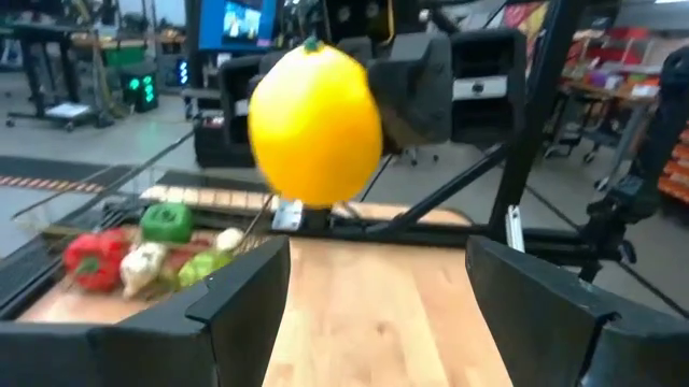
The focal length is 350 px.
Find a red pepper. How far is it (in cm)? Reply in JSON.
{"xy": [94, 254], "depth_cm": 47.0}
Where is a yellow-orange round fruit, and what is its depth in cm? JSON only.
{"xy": [314, 117], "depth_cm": 12.1}
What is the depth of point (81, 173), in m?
2.786
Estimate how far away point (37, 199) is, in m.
2.339
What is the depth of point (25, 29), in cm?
344.9
